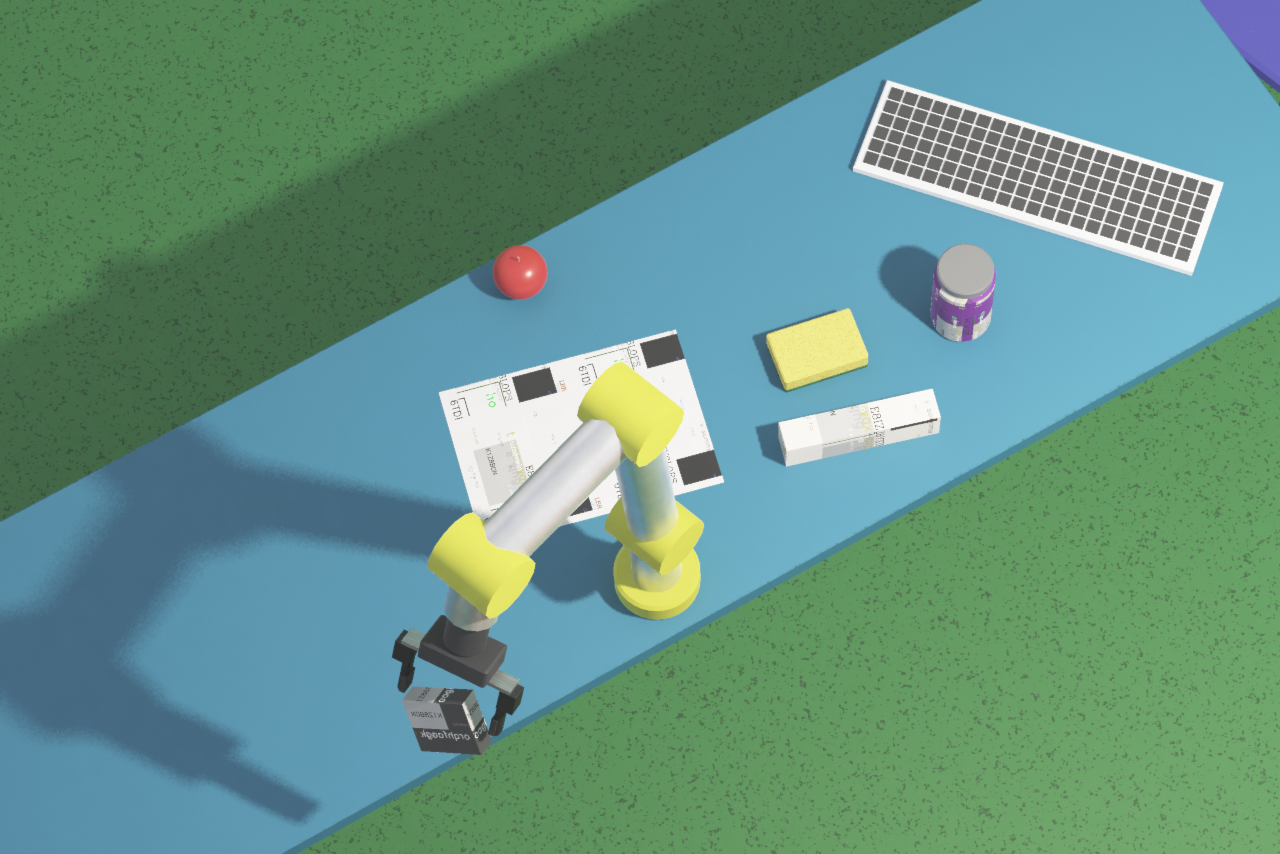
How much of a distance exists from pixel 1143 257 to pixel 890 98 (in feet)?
1.227

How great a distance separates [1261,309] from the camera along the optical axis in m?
4.885

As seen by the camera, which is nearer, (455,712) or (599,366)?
(455,712)

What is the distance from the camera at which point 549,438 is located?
4831 millimetres

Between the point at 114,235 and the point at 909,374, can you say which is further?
the point at 114,235

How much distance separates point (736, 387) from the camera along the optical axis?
15.921 feet

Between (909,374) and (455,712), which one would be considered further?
(909,374)

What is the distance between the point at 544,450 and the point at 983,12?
807 millimetres

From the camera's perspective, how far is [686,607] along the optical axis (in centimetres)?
472.9

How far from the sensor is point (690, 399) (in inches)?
190.85

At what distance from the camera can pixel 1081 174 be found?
4.940m

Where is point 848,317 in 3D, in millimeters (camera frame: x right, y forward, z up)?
(251, 4854, 132)

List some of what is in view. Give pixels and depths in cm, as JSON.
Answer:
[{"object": "jar", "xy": [963, 292], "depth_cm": 475.3}, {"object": "sponge", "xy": [817, 350], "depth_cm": 483.7}]

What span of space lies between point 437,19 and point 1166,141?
1322mm

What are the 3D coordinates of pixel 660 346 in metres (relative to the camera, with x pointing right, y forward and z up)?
(0.025, 4.878, 0.097)

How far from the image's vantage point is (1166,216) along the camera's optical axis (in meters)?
4.914

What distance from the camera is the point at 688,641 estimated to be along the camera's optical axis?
214.91 inches

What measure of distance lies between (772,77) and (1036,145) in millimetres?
919
